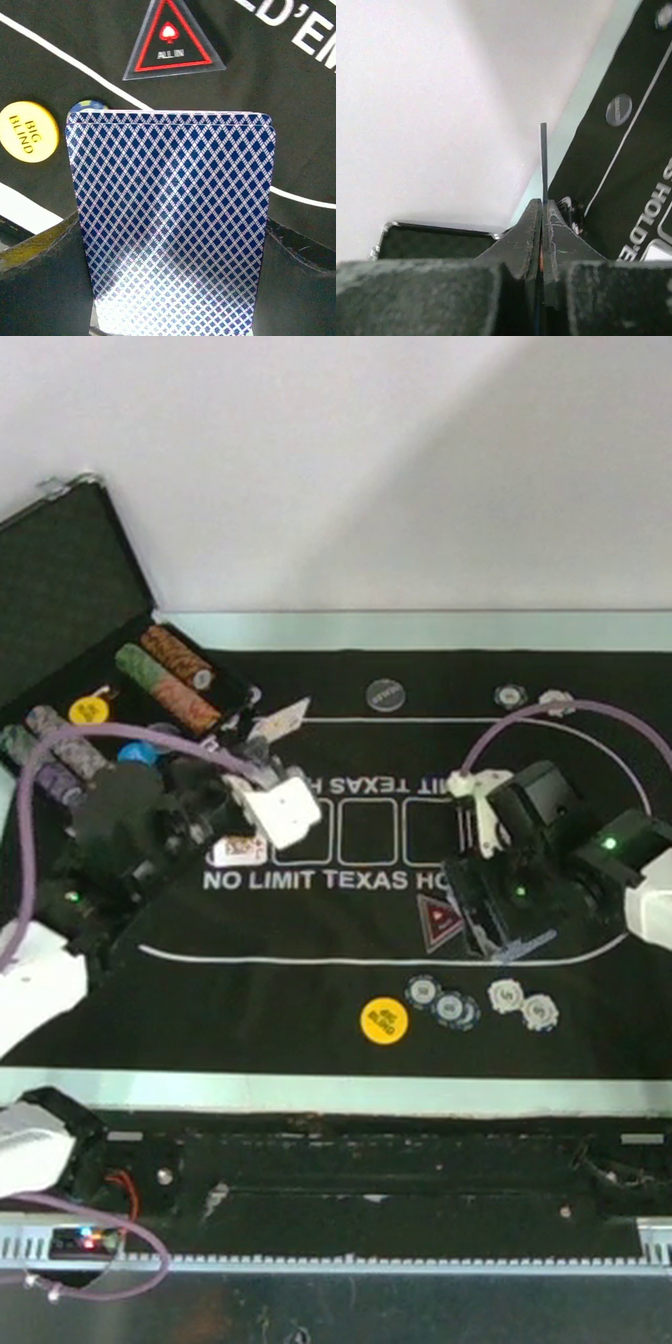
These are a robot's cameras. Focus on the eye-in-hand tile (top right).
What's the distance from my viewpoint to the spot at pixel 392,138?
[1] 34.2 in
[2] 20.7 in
2
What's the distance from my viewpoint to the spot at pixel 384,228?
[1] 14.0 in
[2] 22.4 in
2
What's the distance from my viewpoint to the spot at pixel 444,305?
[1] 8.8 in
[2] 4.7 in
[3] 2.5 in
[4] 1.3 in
4
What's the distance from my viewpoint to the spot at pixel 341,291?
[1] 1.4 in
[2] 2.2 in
1
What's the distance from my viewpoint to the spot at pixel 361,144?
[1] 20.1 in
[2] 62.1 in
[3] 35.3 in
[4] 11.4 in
1
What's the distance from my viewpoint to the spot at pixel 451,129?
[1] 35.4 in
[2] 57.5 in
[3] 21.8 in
3
